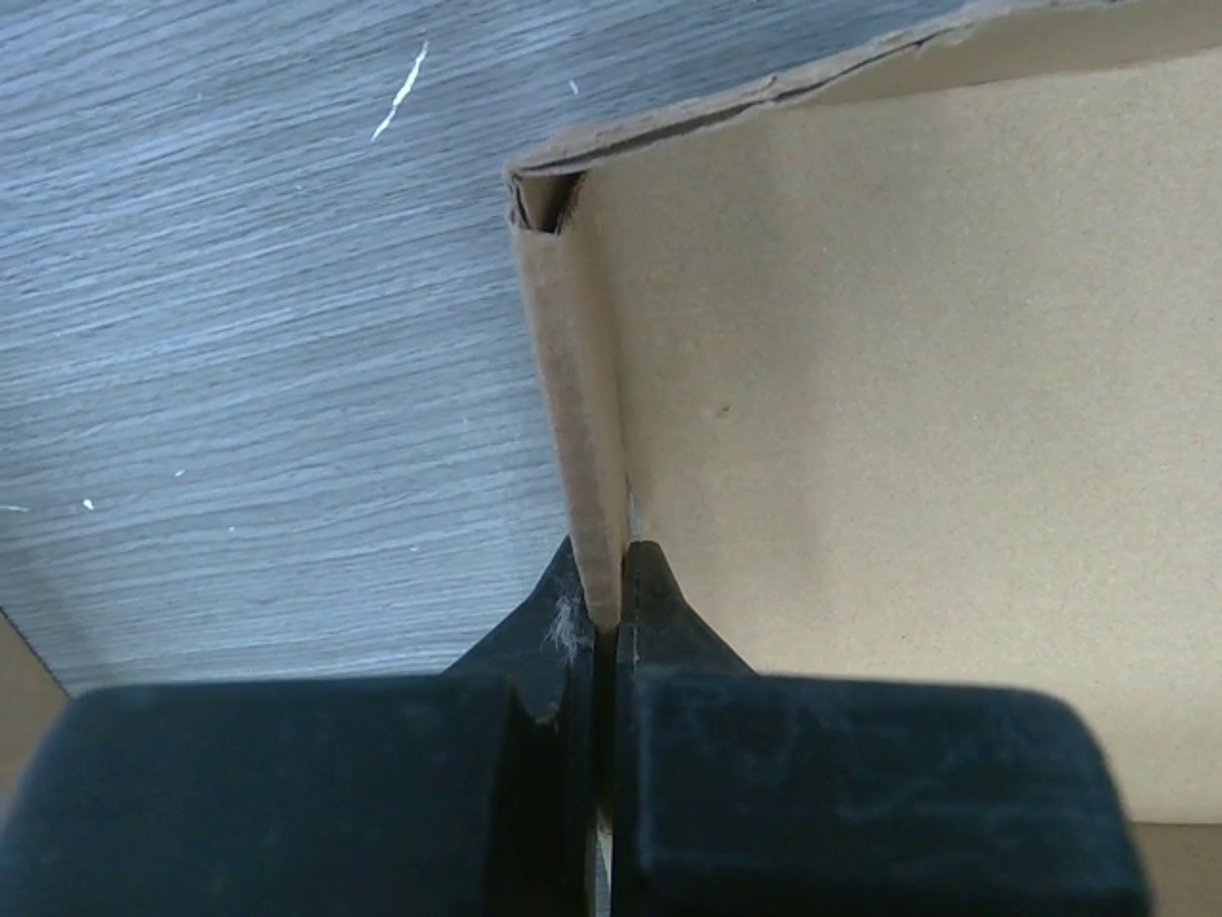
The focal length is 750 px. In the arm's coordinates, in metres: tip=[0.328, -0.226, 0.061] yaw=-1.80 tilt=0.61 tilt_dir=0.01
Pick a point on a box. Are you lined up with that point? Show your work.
Box: pixel (871, 306)
Where the gripper would land, going straight down: (631, 476)
Gap right in the picture ≈ 0.054 m
Gap up in the picture ≈ 0.045 m
Picture right, in the arm's axes = (cos(yaw), sin(yaw)) = (cos(-1.80), sin(-1.80)) = (-0.227, -0.974)
Picture up, in the arm's axes = (-sin(yaw), cos(yaw)) = (0.974, -0.227)
Move = gap right × picture right + gap up × picture up = 0.054 × (-0.227, -0.974) + 0.045 × (0.974, -0.227) = (0.032, -0.063) m
Goal = tip + move = (0.328, -0.226) + (0.032, -0.063) = (0.360, -0.289) m
Length of the move = √(0.032² + (-0.063)²) = 0.071 m
Lined up (within 0.02 m)? 0.071 ≥ 0.02, so no
